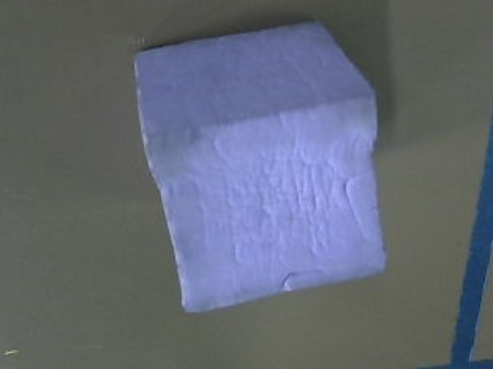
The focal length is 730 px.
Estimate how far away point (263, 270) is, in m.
0.196
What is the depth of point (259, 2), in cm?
23.2
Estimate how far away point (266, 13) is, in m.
0.234
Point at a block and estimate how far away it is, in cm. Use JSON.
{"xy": [258, 122], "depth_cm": 18.2}
